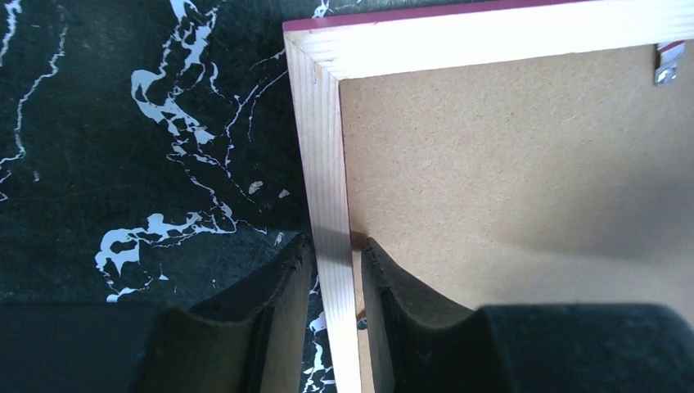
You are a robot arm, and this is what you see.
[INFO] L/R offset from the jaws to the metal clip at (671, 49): 120 millimetres right
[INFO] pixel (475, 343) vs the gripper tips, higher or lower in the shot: lower
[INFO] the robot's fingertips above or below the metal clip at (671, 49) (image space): below
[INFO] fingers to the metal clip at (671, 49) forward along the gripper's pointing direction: 39 millimetres
